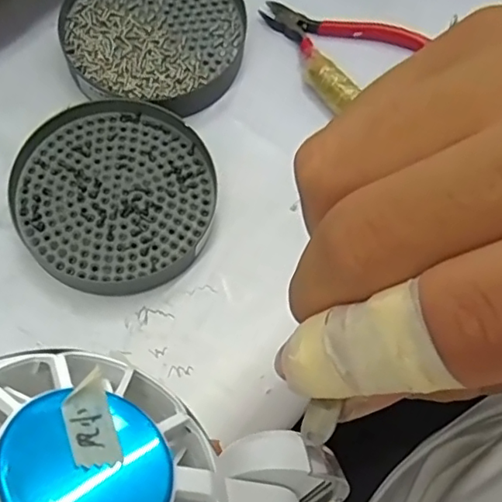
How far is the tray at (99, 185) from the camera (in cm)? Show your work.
Endpoints: (7, 194), (217, 194)
Physical span ≈ 12.0 cm
Span in pixels = 217 - 7 = 210 px
Focal length ≈ 560 px
Depth = focal length × physical span / span in pixels = 560 × 12.0 / 210 = 32.0 cm
